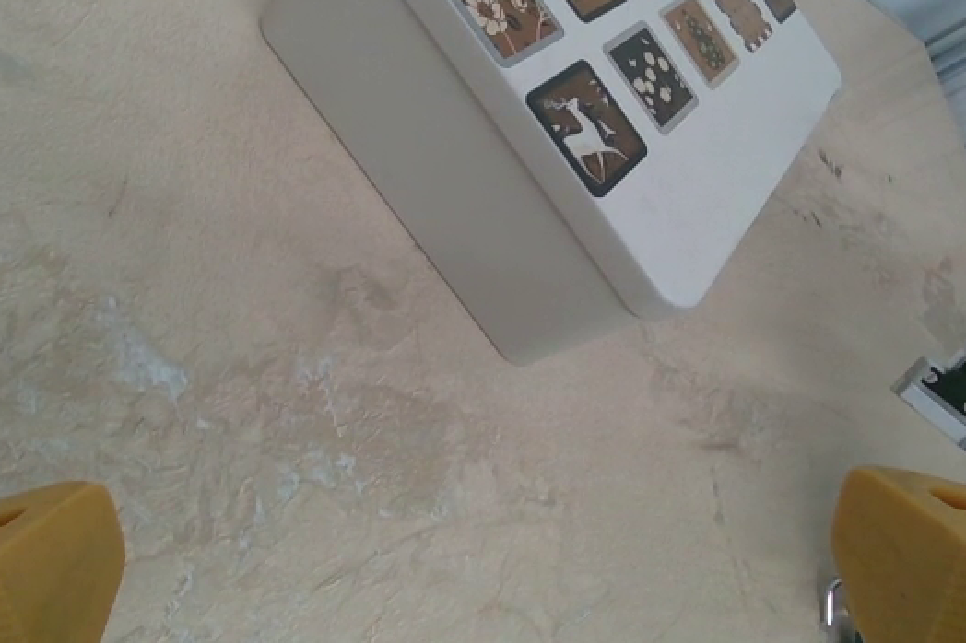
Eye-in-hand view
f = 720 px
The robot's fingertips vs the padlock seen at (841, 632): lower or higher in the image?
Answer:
higher
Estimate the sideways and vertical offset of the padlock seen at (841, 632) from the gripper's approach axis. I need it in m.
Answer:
0.180 right, 0.246 down
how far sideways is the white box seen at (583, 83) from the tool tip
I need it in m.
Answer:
0.038 right
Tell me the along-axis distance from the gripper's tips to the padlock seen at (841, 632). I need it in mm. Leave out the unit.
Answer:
157
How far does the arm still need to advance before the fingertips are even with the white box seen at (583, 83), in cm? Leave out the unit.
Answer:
16.8
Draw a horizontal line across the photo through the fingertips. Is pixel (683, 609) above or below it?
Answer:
below
